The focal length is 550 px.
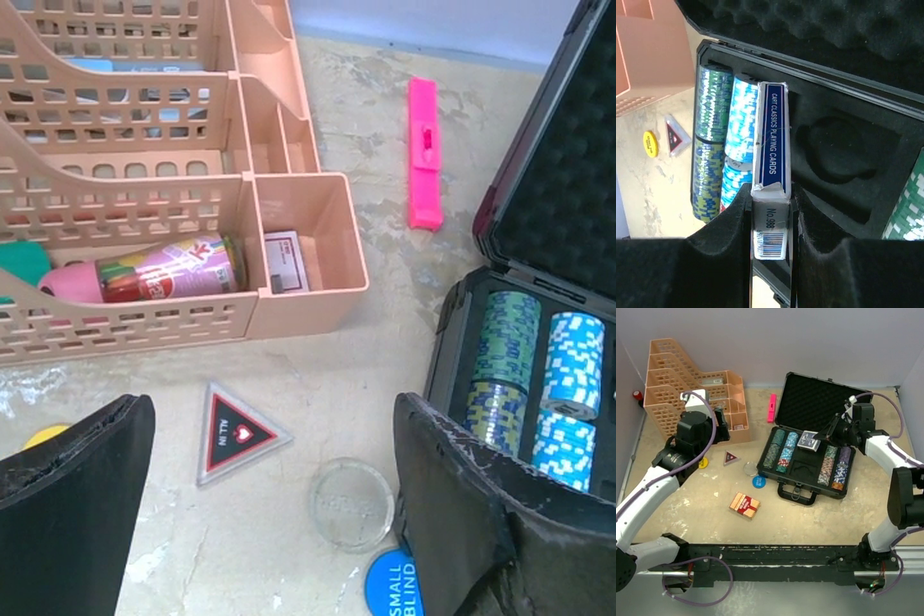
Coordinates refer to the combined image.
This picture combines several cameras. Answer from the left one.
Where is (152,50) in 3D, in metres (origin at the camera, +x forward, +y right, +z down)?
(0.444, -0.126, -0.208)

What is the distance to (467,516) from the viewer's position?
86mm

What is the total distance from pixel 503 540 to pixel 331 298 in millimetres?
275

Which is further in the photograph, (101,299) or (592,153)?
(592,153)

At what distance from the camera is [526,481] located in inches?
3.39

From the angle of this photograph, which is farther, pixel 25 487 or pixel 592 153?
pixel 592 153

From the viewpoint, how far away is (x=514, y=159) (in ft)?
1.31

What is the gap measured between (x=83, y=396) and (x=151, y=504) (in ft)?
0.28

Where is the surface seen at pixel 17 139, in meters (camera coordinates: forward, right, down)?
(0.277, -0.148, -0.086)

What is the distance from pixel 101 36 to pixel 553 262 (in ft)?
1.28

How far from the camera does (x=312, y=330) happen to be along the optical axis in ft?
1.33

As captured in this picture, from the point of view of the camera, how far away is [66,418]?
14.16 inches

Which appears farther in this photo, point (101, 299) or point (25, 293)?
point (101, 299)

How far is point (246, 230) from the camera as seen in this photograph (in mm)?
362

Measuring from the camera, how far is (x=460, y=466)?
0.304 ft

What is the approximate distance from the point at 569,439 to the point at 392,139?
0.956 ft

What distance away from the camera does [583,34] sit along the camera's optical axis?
365mm
